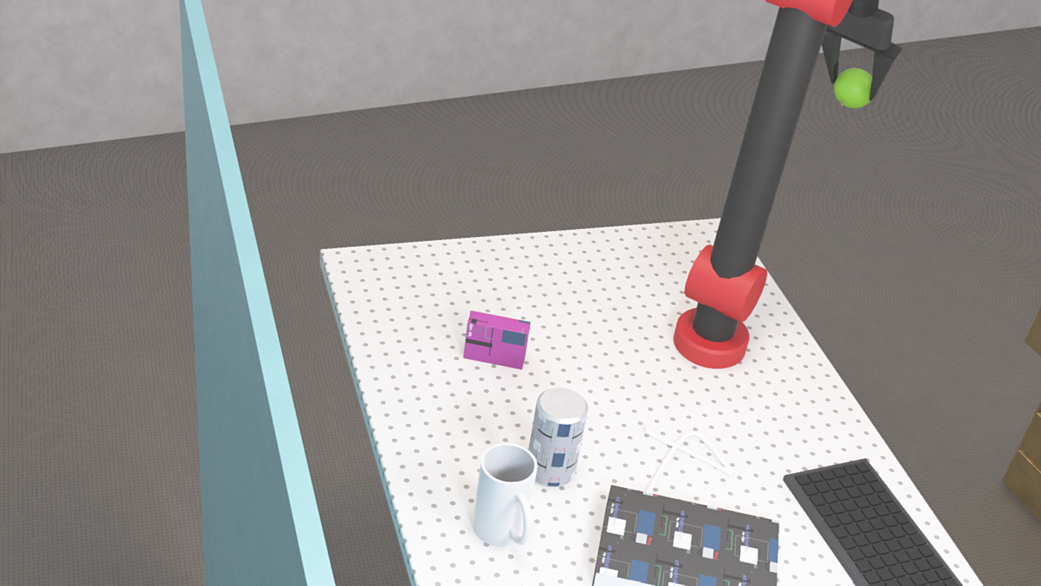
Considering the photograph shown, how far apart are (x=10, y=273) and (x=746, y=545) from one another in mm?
2351

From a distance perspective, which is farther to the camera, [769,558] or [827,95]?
[827,95]

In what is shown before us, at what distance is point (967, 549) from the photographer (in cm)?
300.6

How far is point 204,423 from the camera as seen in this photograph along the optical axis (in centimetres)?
205.7

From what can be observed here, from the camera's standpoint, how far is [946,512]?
10.135ft

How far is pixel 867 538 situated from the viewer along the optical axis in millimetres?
1709

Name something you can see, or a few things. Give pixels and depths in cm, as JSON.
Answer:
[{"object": "can", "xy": [558, 435], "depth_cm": 167.5}, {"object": "book", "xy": [682, 543], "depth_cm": 163.9}]

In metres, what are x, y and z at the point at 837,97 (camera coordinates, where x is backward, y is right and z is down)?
(-2.120, 0.503, -0.311)

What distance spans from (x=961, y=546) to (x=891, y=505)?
137.8 cm

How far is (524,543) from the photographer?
1606 mm

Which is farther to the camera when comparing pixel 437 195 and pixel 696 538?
pixel 437 195

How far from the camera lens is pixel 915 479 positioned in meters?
3.17

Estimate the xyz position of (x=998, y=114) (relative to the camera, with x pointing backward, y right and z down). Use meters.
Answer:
(-4.655, 1.665, -0.623)

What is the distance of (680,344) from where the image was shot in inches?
77.48

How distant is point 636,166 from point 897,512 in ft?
8.06

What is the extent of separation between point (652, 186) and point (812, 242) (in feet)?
1.65

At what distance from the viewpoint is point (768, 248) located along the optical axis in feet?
12.61

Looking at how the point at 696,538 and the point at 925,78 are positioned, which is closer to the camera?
the point at 696,538
